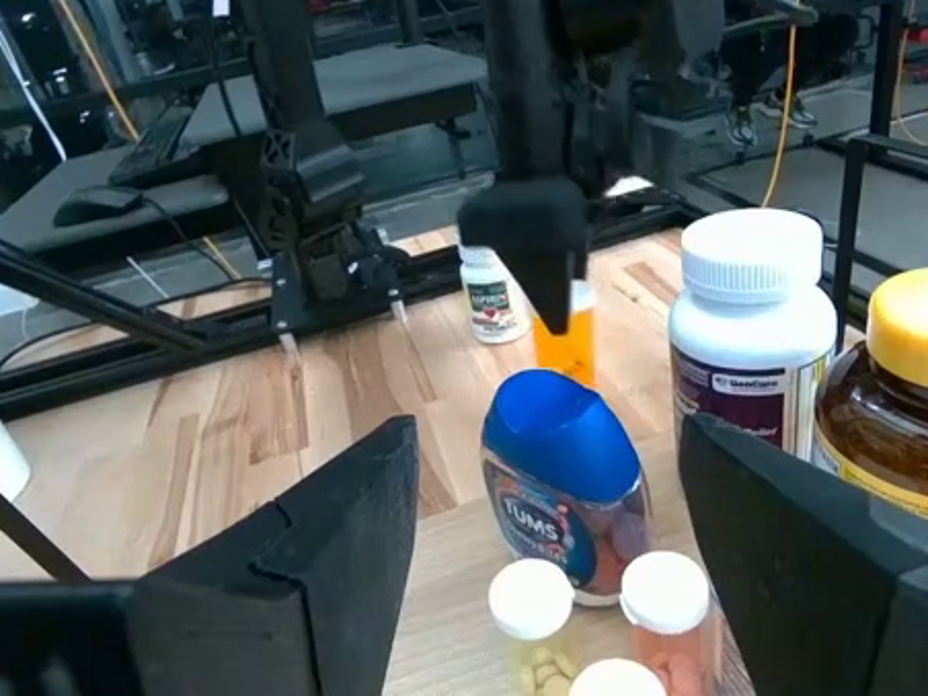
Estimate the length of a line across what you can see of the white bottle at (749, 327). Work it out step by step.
Real size ≈ 5.9 cm
Edges: (670, 316), (832, 340)
Size in pixels = sqrt((832 - 670)^2 + (340 - 316)^2) = 164 px
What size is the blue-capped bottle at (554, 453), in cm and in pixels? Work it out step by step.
Real size ≈ 9.6 cm
Edges: (525, 372), (609, 604)
Size in pixels = sqrt((609 - 525)^2 + (604 - 372)^2) = 247 px
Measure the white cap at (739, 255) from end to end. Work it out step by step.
Real size ≈ 4.8 cm
Edges: (682, 255), (820, 255)
Size in pixels = 820 - 682 = 138 px
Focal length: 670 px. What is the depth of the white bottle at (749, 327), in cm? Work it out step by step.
Distance = focal length * real size / size in pixels = 670 * 5.9 / 164 = 24.1 cm
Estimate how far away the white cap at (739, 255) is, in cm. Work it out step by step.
Distance = focal length * real size / size in pixels = 670 * 4.8 / 138 = 23.3 cm
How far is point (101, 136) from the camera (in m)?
3.155
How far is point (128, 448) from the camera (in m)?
0.505
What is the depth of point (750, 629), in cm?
8.3
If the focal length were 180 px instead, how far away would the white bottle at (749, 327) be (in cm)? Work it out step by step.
Distance = focal length * real size / size in pixels = 180 * 5.9 / 164 = 6.5 cm
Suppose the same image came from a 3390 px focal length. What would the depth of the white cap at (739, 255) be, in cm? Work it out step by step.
Distance = focal length * real size / size in pixels = 3390 * 4.8 / 138 = 117.9 cm
